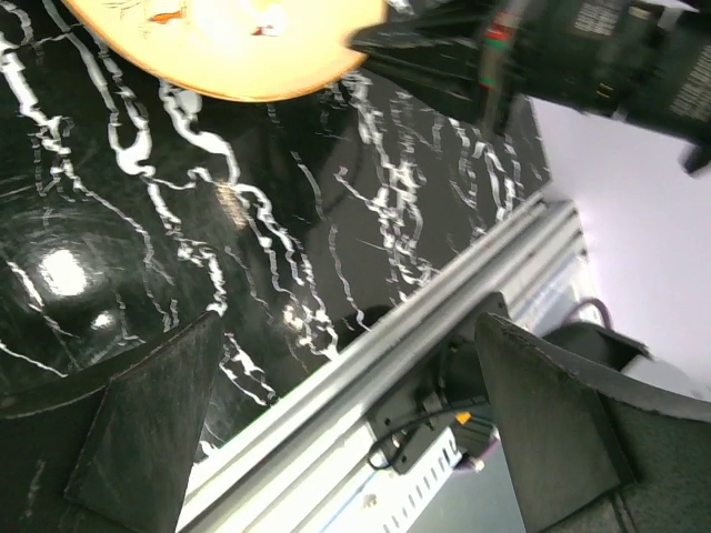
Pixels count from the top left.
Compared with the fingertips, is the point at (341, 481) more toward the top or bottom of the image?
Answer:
Bottom.
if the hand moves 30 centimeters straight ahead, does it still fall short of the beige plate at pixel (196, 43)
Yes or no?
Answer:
No.
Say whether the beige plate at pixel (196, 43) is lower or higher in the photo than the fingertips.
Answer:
Higher.
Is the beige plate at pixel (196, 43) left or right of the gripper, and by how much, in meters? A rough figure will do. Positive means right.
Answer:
-0.08
